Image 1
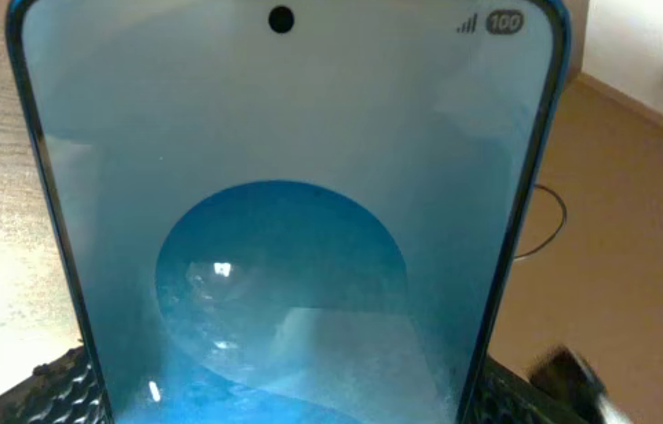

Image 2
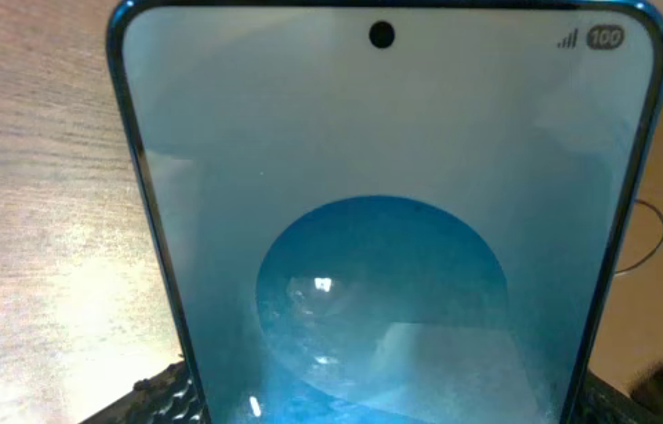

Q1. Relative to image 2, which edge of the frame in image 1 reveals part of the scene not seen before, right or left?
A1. right

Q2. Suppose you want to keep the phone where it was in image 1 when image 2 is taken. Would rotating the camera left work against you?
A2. yes

